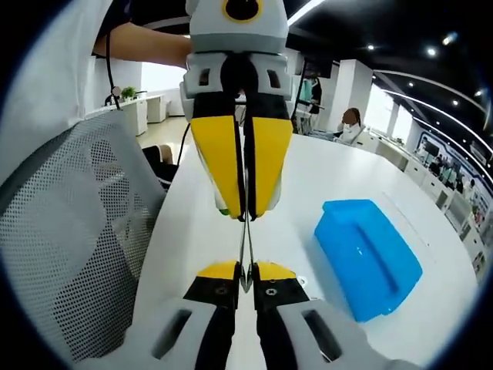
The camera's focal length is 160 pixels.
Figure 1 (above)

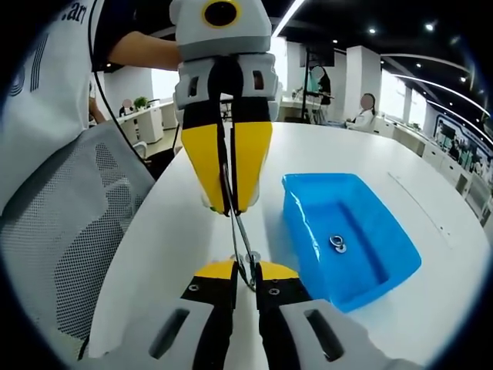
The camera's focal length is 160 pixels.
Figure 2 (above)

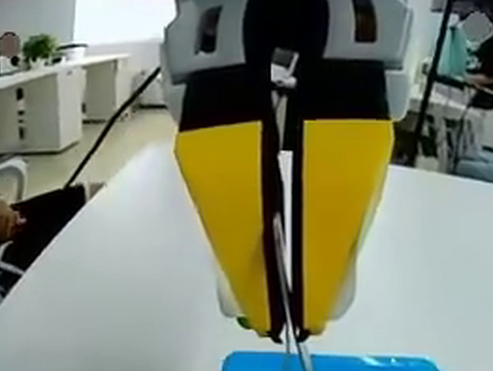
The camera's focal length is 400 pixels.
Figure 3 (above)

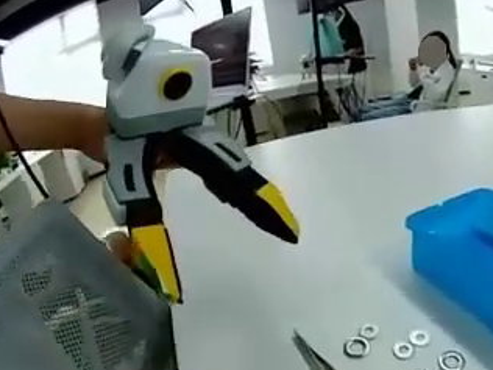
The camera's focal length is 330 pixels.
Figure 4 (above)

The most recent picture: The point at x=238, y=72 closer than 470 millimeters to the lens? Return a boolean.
False
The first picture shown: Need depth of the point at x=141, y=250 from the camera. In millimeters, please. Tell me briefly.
173 millimeters.
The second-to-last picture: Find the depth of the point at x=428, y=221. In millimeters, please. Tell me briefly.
Depth: 494 millimeters.
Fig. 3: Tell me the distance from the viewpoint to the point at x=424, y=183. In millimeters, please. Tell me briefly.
Approximately 639 millimeters.
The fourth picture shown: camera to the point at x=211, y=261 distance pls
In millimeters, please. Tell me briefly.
About 364 millimeters from the camera.
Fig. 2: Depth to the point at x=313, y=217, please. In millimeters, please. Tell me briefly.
It's about 207 millimeters away.
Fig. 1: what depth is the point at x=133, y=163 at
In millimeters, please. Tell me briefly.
Depth: 193 millimeters.
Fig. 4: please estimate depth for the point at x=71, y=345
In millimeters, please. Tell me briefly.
I'd say 192 millimeters.
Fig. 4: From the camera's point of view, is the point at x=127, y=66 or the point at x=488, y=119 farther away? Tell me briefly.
The point at x=488, y=119 is further away.
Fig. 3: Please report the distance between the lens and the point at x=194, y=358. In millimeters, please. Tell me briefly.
Somewhere near 258 millimeters.
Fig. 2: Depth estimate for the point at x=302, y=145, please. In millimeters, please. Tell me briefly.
That's 443 millimeters.
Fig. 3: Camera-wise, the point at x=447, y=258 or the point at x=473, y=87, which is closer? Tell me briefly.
That's the point at x=447, y=258.
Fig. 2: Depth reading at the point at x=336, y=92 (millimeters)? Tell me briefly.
Maybe 3304 millimeters.
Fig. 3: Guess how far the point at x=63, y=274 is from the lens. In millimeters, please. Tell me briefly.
Looks like 347 millimeters.
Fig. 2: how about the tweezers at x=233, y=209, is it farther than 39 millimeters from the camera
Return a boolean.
True
